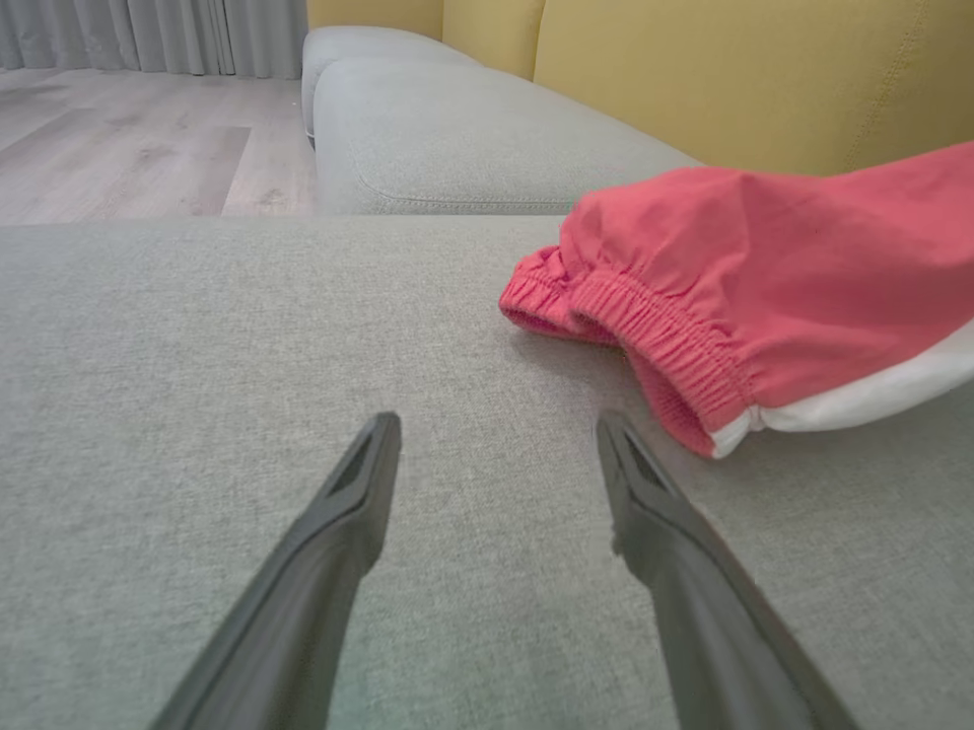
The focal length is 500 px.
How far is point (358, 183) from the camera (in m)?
0.557
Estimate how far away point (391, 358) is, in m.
0.200
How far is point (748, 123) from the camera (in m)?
0.738
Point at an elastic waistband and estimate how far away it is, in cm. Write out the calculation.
Location: (658, 346)
Edge pixels: (570, 286), (744, 411)
Apparent span = sqrt((744 - 570)^2 + (411 - 286)^2) = 214 px
Actual span: about 7.1 cm
Depth = focal length * actual span / apparent span = 500 * 7.1 / 214 = 16.6 cm
